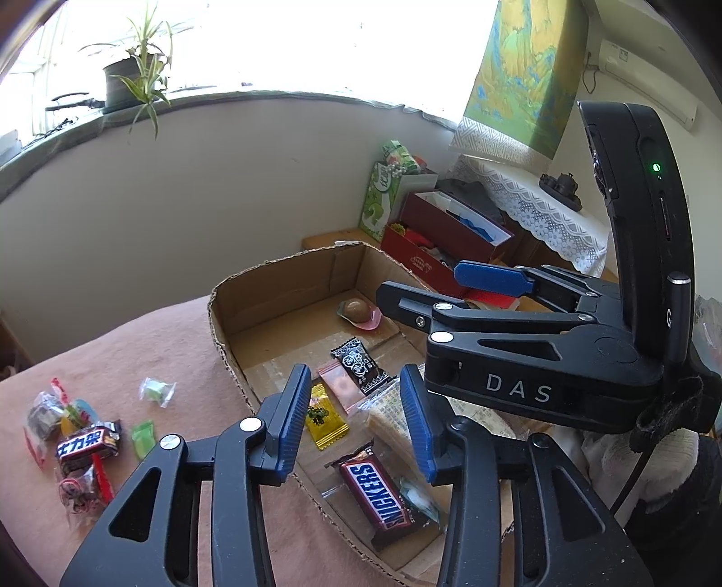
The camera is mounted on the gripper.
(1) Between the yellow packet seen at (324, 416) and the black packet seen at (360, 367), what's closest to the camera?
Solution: the yellow packet
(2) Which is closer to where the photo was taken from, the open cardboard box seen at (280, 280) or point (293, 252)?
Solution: the open cardboard box seen at (280, 280)
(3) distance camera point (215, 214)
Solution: 0.587 metres
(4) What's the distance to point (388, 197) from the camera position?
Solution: 0.789 metres
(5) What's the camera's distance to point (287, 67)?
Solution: 0.970 metres
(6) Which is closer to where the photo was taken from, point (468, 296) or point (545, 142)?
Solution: point (468, 296)
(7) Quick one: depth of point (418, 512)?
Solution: 0.141 metres
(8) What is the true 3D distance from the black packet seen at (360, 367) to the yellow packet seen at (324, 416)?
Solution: 0.054 metres
